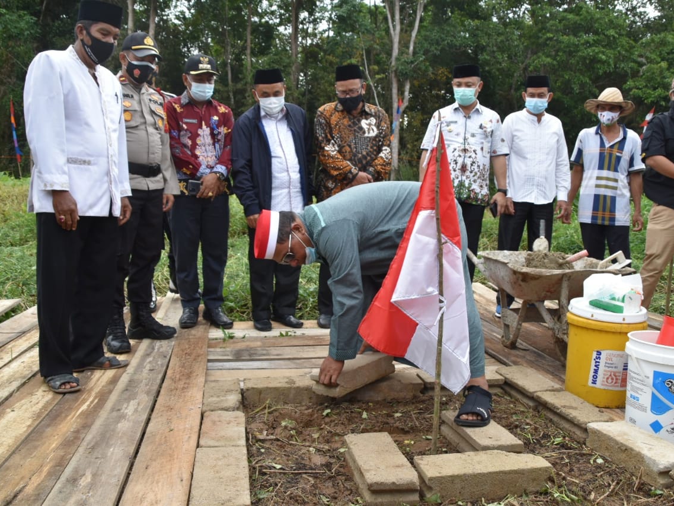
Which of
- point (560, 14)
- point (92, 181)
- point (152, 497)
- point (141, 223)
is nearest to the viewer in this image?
point (152, 497)

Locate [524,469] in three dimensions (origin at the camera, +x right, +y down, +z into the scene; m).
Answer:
(0.76, 0.88, 2.49)

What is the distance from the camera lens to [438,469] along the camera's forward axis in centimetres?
247

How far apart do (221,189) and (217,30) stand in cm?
3008

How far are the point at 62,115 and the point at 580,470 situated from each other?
123 inches

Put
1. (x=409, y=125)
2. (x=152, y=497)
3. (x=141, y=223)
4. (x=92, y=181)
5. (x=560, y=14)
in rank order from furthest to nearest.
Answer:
(x=409, y=125) → (x=560, y=14) → (x=141, y=223) → (x=92, y=181) → (x=152, y=497)

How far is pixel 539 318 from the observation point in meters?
4.38

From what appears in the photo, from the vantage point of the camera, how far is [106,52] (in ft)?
11.7

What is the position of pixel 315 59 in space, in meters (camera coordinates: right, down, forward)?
(-1.14, -10.08, 31.88)

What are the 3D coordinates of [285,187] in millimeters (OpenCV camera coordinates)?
(-400, -510, 4754)

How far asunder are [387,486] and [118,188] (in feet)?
7.70

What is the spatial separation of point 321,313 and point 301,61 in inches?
1120

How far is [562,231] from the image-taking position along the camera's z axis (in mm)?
9616

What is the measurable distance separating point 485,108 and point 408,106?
80.8ft

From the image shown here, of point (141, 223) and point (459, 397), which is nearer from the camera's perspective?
point (459, 397)

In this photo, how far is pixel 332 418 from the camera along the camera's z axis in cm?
334

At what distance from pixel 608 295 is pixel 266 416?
201 centimetres

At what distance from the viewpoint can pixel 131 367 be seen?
3778 mm

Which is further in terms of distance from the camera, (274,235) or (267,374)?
(267,374)

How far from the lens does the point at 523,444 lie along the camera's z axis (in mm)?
2855

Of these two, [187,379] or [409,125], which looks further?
[409,125]

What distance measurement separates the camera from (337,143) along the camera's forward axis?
4828 mm

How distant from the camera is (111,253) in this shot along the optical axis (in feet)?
12.3
